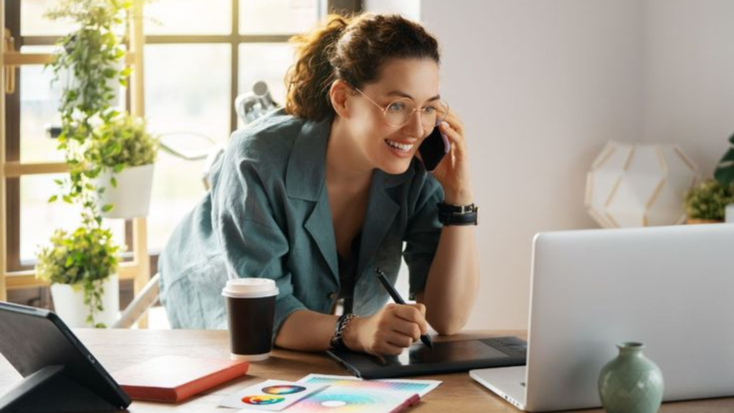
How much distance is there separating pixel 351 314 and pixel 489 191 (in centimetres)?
177

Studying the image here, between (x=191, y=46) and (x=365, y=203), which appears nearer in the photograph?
(x=365, y=203)

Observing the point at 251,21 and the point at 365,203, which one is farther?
the point at 251,21

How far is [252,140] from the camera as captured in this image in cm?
213

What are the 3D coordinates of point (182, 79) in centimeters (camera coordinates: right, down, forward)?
(-63, -43, 371)

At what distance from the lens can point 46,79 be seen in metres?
3.47

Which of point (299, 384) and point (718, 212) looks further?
point (718, 212)

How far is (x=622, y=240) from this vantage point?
148cm

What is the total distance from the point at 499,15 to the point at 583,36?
0.33 m

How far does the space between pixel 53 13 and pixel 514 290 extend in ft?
5.73

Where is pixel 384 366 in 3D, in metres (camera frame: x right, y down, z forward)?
(0.03, 0.25, 1.72)

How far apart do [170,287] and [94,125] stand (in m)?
1.15

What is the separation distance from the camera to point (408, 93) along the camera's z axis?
204cm

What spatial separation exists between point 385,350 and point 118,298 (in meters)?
2.01

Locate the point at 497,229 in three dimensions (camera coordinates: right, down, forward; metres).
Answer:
(0.43, 0.08, 3.63)

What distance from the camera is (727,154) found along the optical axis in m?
3.27

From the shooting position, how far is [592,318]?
4.90 ft

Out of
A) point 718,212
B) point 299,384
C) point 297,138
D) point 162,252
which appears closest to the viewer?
point 299,384

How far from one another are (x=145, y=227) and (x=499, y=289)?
121 centimetres

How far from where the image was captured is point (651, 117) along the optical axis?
12.4 feet

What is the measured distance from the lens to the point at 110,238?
3443 mm

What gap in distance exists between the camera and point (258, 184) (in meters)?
2.07

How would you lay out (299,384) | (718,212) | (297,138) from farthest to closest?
(718,212)
(297,138)
(299,384)
